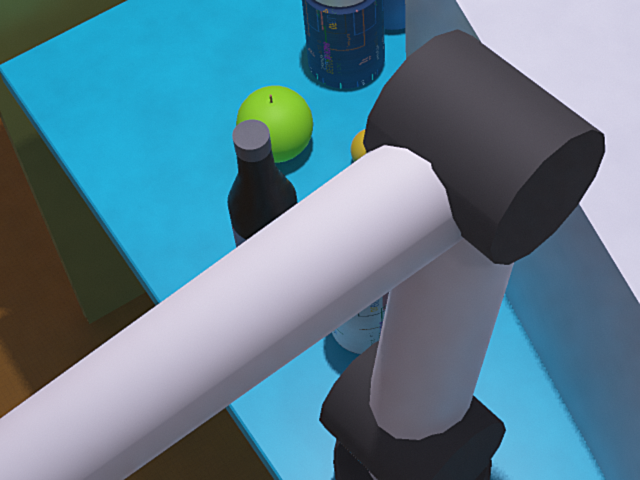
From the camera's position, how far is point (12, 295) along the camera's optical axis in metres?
2.010

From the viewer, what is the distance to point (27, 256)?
6.709ft

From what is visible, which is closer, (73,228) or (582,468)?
(582,468)

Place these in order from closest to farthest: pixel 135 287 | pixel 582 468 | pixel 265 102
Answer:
pixel 582 468 → pixel 265 102 → pixel 135 287

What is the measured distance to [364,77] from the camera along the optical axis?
1.385 meters

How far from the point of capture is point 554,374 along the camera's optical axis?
119.7 cm

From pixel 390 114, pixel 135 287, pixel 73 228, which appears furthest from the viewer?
pixel 135 287

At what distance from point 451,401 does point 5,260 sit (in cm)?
119.3

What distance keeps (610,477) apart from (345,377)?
25.4cm

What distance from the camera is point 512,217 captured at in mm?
797

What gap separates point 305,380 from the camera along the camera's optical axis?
4.019ft

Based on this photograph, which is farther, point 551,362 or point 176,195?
point 176,195

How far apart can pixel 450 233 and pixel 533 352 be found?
16.84 inches

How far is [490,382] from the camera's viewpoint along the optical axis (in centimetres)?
121.3

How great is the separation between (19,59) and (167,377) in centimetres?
71.2

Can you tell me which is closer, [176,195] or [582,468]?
[582,468]

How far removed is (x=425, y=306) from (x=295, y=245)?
0.429ft

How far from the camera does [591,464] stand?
3.825 ft

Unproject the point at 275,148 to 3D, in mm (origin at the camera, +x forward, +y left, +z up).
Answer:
(1310, 43, 88)

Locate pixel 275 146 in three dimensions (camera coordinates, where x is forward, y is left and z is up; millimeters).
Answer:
(1309, 43, 90)

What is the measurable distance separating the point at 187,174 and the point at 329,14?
0.213 metres

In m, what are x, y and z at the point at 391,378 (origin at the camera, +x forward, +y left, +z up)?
(0.996, -0.052, -0.101)

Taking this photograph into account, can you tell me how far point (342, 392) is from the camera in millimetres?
1066
